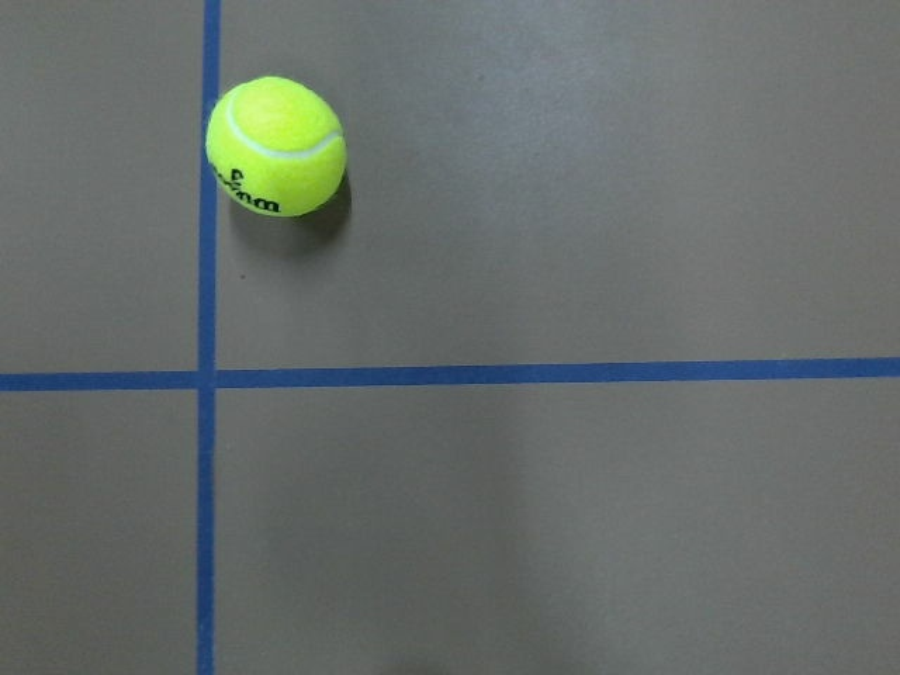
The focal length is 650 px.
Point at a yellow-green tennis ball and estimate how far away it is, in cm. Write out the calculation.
Position in the image: (276, 151)
Opposite edges: (254, 80), (299, 215)
Size in pixels = sqrt((299 - 254)^2 + (215 - 80)^2) = 142 px
Real size ≈ 6.6 cm
Depth = focal length * real size / size in pixels = 650 * 6.6 / 142 = 30.2 cm
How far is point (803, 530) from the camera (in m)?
0.33
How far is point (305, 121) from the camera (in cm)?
30.9
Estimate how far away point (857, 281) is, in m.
0.34
